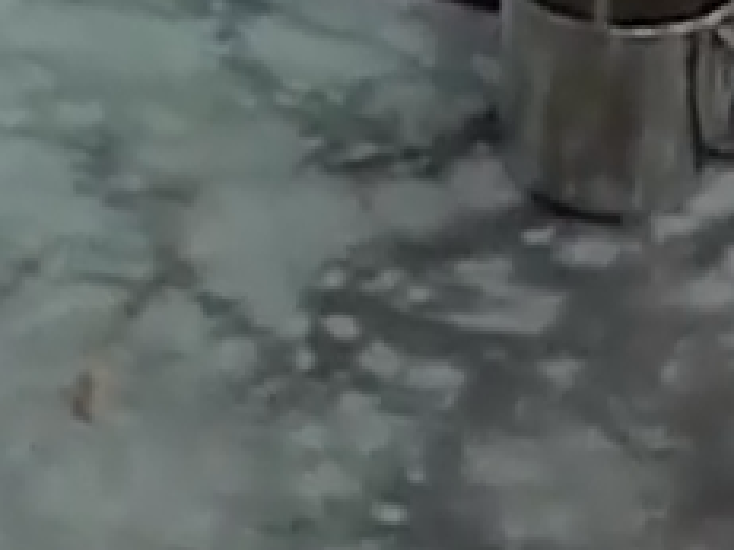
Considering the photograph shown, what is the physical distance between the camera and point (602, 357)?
2.067 feet

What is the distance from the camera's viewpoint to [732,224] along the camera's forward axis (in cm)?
67.7

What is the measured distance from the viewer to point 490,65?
739 mm

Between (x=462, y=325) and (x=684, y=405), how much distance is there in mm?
73

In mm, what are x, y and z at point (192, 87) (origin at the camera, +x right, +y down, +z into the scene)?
(-62, -67, 750)

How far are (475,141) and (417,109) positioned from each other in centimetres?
2.7

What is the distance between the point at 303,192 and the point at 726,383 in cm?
16.0

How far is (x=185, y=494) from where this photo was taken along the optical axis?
59.5 cm

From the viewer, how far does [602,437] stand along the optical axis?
609mm

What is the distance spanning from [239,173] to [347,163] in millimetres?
36

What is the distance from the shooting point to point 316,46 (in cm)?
76.1

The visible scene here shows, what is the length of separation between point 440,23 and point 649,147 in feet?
0.343

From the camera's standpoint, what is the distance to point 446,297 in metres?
0.654

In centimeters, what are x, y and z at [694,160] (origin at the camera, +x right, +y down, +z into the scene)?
(11.1, -3.8, 70.0)

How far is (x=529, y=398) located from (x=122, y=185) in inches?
6.58

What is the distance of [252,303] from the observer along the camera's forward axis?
25.81 inches

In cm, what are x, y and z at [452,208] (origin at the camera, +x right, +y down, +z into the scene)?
(2.8, -2.2, 68.0)

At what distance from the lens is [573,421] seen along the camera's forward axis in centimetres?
61.1
